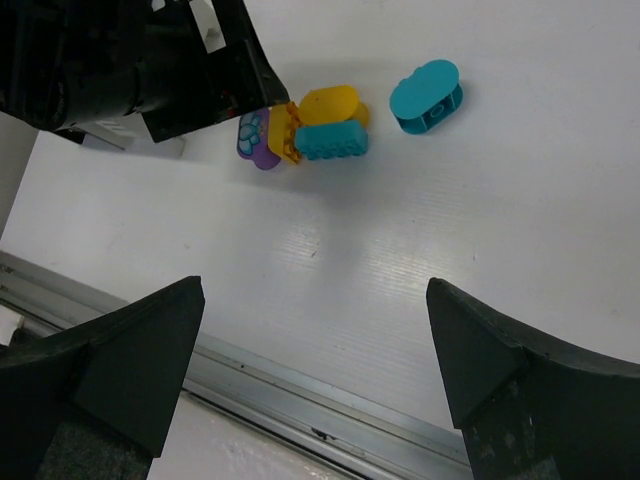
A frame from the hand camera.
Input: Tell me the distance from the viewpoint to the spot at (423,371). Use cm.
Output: 31.5 cm
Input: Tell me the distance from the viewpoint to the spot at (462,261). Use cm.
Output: 32.0 cm
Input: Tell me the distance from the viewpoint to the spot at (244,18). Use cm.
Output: 28.9 cm
